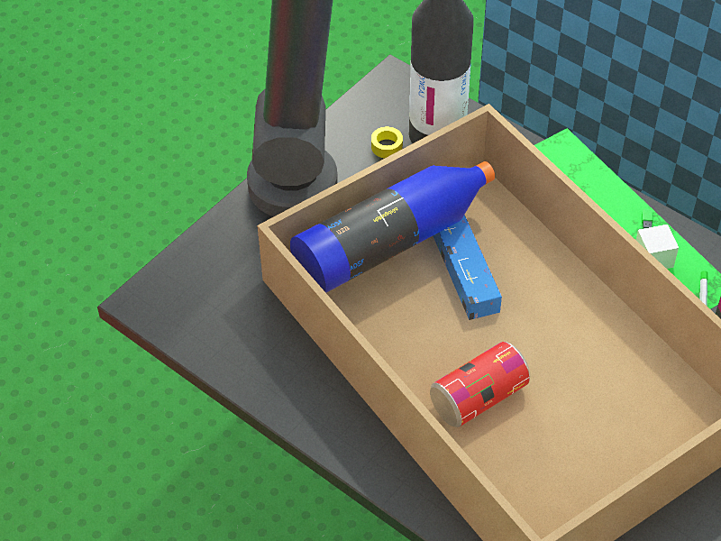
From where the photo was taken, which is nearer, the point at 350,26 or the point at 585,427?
the point at 585,427

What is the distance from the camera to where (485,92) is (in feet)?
8.89

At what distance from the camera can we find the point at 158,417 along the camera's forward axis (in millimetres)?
2780

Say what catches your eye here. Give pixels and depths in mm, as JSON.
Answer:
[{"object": "bottle", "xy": [387, 223], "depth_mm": 1950}]

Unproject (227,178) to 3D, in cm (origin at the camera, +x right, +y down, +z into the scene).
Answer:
(-29.3, -20.3, 316.7)

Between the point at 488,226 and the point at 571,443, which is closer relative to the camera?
the point at 571,443

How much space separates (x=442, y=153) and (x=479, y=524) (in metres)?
0.58

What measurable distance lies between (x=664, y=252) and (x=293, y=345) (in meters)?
0.54

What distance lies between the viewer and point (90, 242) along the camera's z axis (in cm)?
305.4

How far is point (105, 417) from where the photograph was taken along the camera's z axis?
9.124ft

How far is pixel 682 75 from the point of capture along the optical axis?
234.8cm

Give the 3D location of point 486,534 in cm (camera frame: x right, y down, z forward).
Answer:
(15.4, 32.4, 176.7)

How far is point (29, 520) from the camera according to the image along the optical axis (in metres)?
2.64

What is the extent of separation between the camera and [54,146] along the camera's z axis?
10.599ft

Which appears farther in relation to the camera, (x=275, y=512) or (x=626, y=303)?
(x=275, y=512)

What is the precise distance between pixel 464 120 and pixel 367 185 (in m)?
0.18

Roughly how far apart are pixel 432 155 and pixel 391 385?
418mm

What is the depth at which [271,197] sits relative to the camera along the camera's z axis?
2098mm
